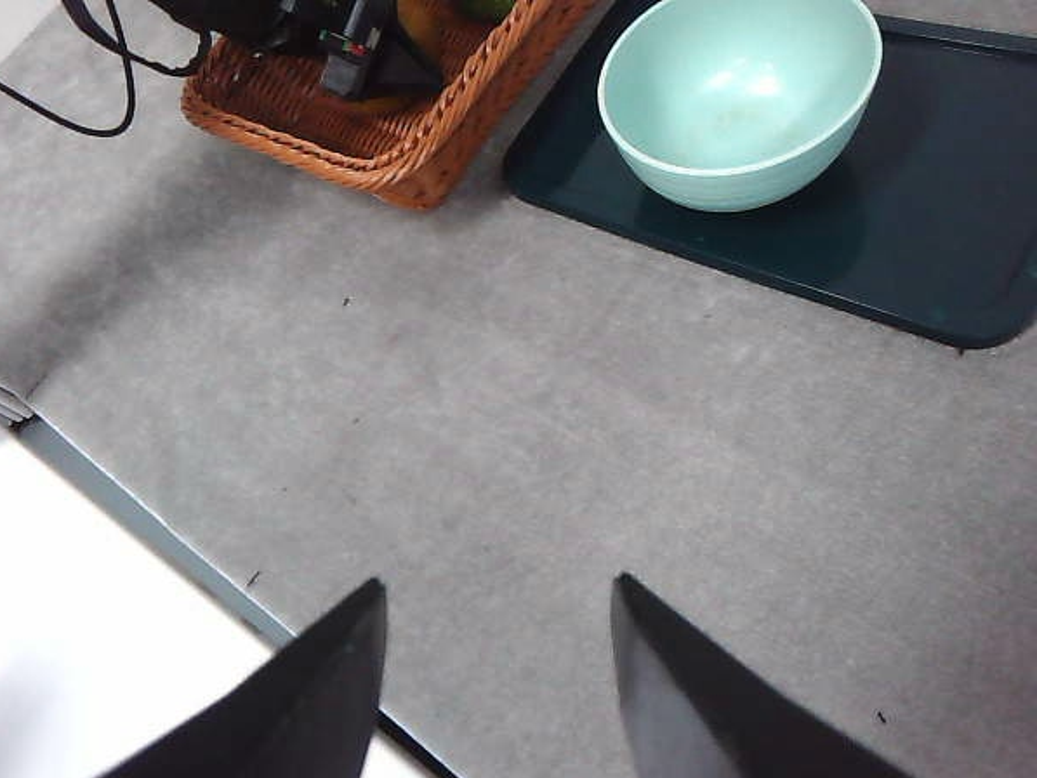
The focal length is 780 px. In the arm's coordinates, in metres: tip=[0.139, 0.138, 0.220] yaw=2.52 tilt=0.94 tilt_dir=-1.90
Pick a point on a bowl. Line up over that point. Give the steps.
Bowl: at (730, 99)
Spot straight below the gripper: (690, 753)
Error right in the image ~ 0.057 m
Error up in the image ~ 0.302 m
Image right, in the arm's axes = (cos(yaw), sin(yaw)) = (cos(2.52), sin(2.52)) = (-0.813, 0.582)
Image up, in the arm's axes = (-sin(yaw), cos(yaw)) = (-0.582, -0.813)
Move = error right * image right + error up * image up = 0.057 * (-0.813, 0.582) + 0.302 * (-0.582, -0.813) = (-0.222, -0.212) m
Target = tip + move = (0.139, 0.138) + (-0.222, -0.212) = (-0.083, -0.074) m
Distance to move = sqrt((-0.222)**2 + (-0.212)**2) = 0.307 m
Lined up to begin with (within 0.02 m)? 0.307 >= 0.02, so no
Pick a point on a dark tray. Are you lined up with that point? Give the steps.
Dark tray: at (911, 235)
Spot straight below the gripper: (690, 753)
Error right in the image ~ 0.119 m
Error up in the image ~ 0.206 m
Image right, in the arm's axes = (cos(yaw), sin(yaw)) = (cos(2.52), sin(2.52)) = (-0.813, 0.582)
Image up, in the arm's axes = (-sin(yaw), cos(yaw)) = (-0.582, -0.813)
Move = error right * image right + error up * image up = 0.119 * (-0.813, 0.582) + 0.206 * (-0.582, -0.813) = (-0.217, -0.098) m
Target = tip + move = (0.139, 0.138) + (-0.217, -0.098) = (-0.078, 0.040) m
Distance to move = sqrt((-0.217)**2 + (-0.098)**2) = 0.238 m
Lined up (within 0.02 m)? 0.238 >= 0.02, so no
